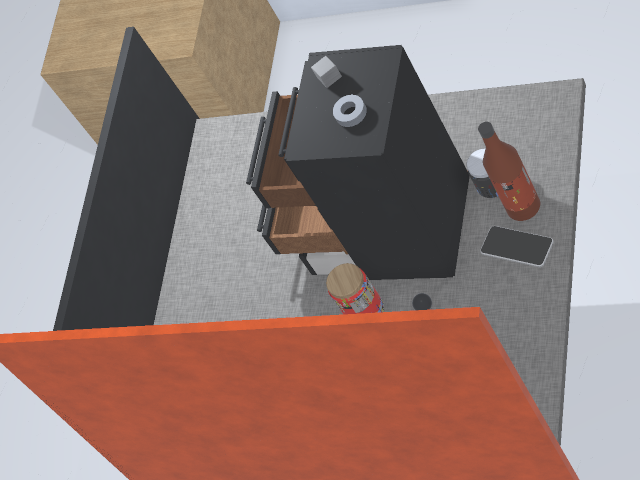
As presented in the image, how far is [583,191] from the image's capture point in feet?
15.664

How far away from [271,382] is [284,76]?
2.335 meters

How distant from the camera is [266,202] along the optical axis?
11.556ft

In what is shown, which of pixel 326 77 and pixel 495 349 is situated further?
pixel 326 77

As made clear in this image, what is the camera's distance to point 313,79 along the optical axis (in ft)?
11.259

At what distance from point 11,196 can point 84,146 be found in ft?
0.952

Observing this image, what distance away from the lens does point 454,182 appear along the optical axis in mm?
3664

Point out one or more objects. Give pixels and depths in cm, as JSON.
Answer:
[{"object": "ball", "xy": [422, 302], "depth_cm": 358.8}, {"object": "phone", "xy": [517, 246], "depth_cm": 361.3}]

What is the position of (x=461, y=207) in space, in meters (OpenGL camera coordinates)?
(0.309, 0.071, -3.703)

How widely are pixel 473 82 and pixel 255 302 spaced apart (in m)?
1.582

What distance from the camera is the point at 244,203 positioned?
12.978ft

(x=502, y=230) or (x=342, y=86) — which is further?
(x=502, y=230)

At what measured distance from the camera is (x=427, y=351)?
3011 mm

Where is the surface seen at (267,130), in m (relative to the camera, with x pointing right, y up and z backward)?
(-0.110, 0.229, -3.544)

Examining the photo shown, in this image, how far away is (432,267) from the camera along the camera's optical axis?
142.44 inches

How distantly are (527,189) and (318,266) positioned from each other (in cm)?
49.4

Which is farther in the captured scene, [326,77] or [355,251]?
[355,251]

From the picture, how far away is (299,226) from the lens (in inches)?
146.75
